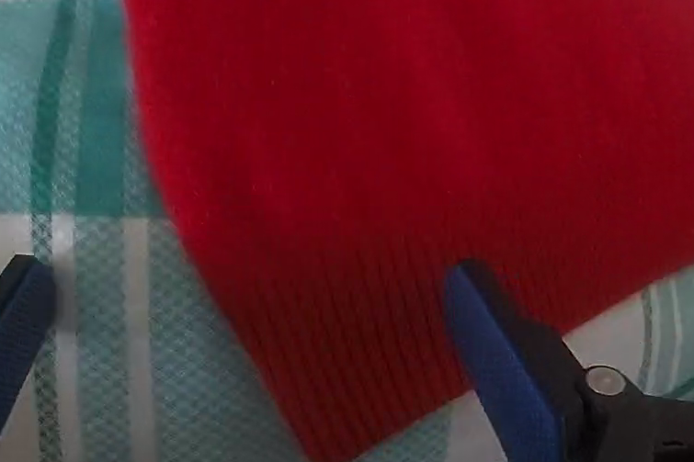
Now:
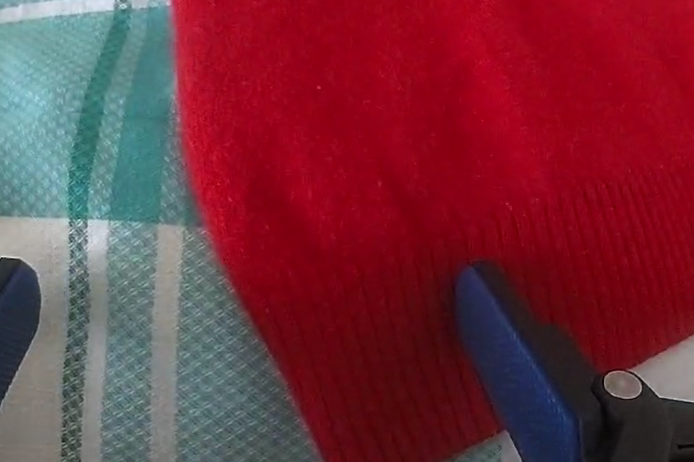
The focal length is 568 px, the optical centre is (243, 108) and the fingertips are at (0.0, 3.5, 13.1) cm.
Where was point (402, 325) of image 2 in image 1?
[357, 304]
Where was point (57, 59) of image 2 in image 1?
[6, 48]
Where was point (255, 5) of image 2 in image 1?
out of view
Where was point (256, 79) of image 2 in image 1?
[213, 73]
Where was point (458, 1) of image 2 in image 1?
[398, 0]
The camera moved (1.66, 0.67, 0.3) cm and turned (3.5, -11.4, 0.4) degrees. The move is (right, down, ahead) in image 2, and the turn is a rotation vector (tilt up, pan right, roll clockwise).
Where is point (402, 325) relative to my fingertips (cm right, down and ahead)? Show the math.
Same point in image 1: (357, 304)
Lens distortion: large, but it mostly cancels out here
With the camera's turn undone = (357, 304) rotated by (-3.5, 11.4, -0.4) degrees = (487, 357)
Disparity in x = 487 - 402 = 85 px
Pixels from centre = 487 - 243 = 244 px
Depth = (focal length × move right - pixels from centre × move ahead) / disparity = (568 × 1.66 - 244 × 0.3) / 85 = (942.88 - 73.2) / 85 = 869.68 / 85 = 10.2 cm
Right of the camera ≈ 3.1 cm
Down from the camera ≈ 4.2 cm
Offset = (right, down, depth) - fingertips = (3.1, 4.2, 10.2) - (0.0, 3.5, 13.1) = (3.1, 0.7, -2.9) cm
Between the fingers? maybe
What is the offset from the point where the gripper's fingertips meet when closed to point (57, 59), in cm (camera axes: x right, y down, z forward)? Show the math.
Same point in image 1: (6, 48)
Lens distortion: too large to triangulate
Estimated depth ≈ 14.7 cm
Right of the camera ≈ -5.0 cm
Down from the camera ≈ -1.3 cm
Offset = (right, down, depth) - fingertips = (-5.0, -1.3, 14.7) - (0.0, 3.5, 13.1) = (-5.0, -4.8, 1.6) cm
Between the fingers? no
